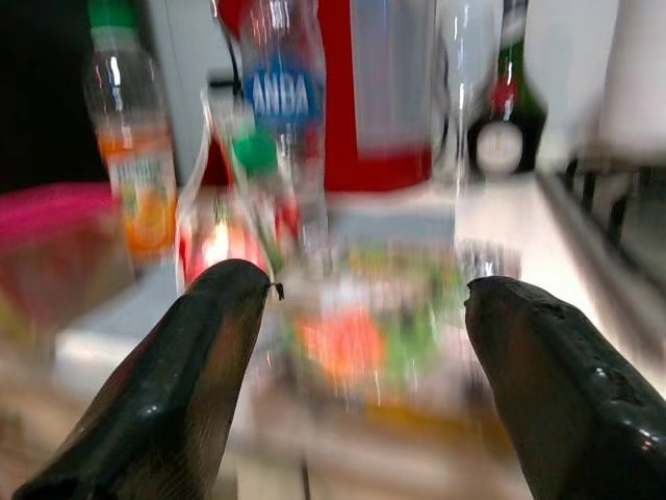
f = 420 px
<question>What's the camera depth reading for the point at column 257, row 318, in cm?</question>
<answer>9.9 centimeters.</answer>
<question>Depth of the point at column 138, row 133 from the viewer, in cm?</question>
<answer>30.8 centimeters.</answer>
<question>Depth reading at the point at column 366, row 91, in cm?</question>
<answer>46.6 centimeters.</answer>
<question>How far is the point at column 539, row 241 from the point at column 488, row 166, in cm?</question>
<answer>23.0 centimeters.</answer>
